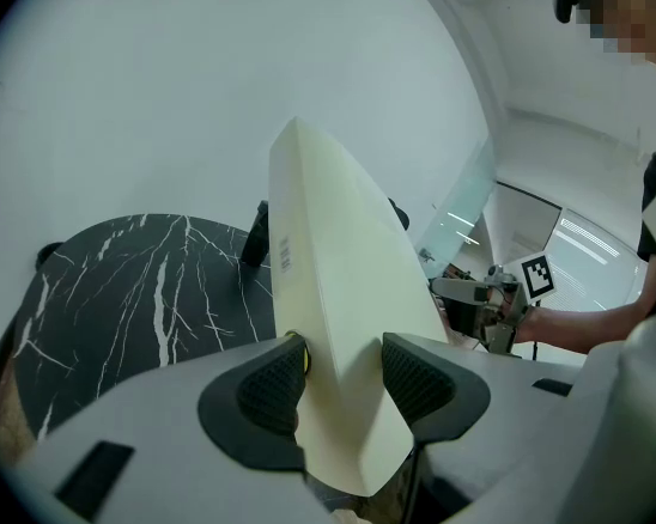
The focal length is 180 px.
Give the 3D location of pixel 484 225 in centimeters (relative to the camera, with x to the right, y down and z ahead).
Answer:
(299.1, -66.5, 272.1)

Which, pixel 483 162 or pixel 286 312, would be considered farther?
pixel 483 162

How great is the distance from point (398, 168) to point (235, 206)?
1065 mm

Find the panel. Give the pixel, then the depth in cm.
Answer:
(330, 306), 9.5 cm

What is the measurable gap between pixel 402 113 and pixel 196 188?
1274 mm

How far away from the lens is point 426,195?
1.378 metres

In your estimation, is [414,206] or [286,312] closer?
[286,312]

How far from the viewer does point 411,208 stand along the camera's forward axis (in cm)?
136.9

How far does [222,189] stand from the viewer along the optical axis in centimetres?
74.7

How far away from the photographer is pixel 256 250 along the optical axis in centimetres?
53.0

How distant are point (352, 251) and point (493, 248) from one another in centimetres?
500.9

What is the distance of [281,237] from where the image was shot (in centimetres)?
11.6

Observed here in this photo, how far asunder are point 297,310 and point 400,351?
5.9 centimetres

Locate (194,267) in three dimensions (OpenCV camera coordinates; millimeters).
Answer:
(-332, 18, 401)

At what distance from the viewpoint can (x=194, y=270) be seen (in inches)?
15.38

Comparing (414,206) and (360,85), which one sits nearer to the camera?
(360,85)

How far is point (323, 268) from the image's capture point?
0.328ft

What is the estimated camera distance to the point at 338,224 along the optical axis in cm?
11.7
